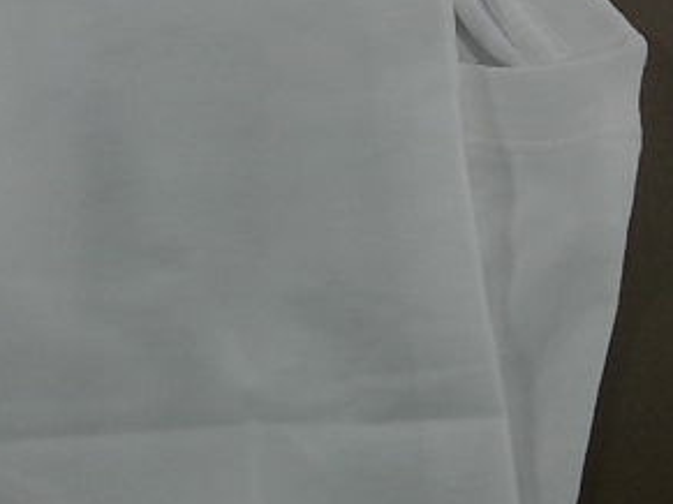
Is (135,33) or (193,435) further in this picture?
(135,33)

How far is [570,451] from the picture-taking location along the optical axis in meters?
0.25

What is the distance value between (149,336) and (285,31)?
9.0cm

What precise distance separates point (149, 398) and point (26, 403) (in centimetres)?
3.3

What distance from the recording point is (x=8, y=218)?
30.4 cm

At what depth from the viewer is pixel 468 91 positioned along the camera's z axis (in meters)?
0.28

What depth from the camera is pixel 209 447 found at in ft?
0.90

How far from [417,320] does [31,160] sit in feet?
0.39

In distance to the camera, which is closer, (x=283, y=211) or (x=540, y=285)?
(x=540, y=285)

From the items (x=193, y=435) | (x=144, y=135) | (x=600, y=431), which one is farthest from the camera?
(x=144, y=135)

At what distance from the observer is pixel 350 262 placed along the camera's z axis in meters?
0.28

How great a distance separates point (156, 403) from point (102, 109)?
0.08m

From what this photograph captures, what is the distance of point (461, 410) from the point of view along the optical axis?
26.1 centimetres

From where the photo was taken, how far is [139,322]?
0.941 feet

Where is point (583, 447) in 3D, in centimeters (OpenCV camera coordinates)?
(5.9, 4.6, 25.4)

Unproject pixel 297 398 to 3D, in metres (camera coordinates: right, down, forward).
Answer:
(-0.009, 0.036, 0.272)

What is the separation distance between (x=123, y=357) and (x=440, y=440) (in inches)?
3.35

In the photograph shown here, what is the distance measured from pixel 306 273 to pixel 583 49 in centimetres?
9.3

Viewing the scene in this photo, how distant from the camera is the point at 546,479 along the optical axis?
25.4 centimetres

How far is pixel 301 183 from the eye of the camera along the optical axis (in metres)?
0.28

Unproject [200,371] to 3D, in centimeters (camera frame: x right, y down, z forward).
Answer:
(-3.4, 3.0, 28.0)

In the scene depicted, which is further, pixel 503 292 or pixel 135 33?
pixel 135 33

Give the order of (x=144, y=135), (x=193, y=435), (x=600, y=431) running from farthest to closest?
(x=144, y=135) → (x=193, y=435) → (x=600, y=431)
